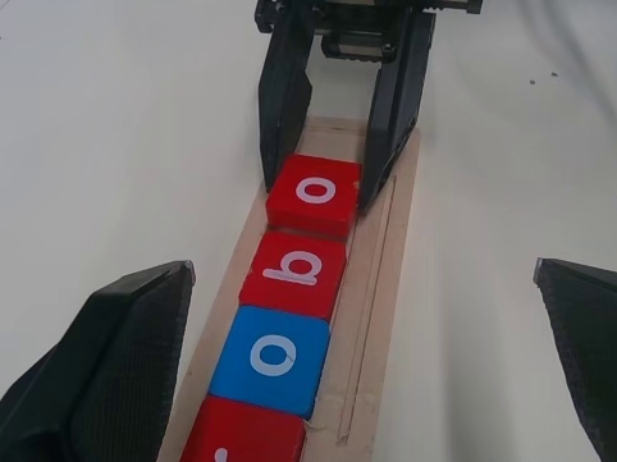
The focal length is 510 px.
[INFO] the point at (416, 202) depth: 20.3 cm
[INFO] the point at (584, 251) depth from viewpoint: 18.8 cm
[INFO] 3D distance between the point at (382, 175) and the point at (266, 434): 10.2 cm
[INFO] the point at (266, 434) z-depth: 14.0 cm
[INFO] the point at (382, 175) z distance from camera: 19.3 cm
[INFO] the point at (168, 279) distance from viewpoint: 9.2 cm
